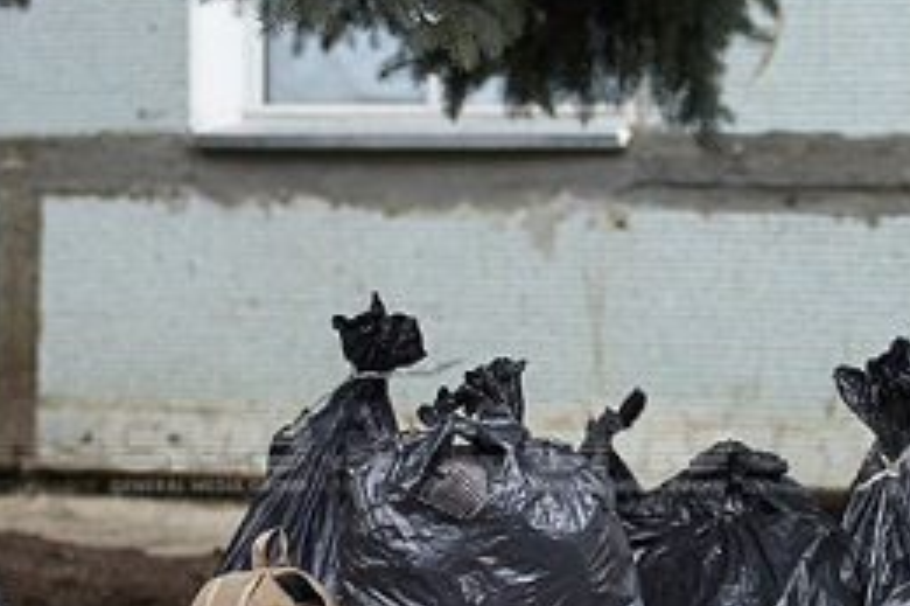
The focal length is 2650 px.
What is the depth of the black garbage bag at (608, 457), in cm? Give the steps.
Opposite edges: (631, 389), (625, 517)
Actual size ≈ 28.1 cm
Size in the image = sqrt((631 - 625)^2 + (517 - 389)^2) = 128 px
Depth = focal length * actual size / size in the image = 2650 * 28.1 / 128 = 581.8 cm
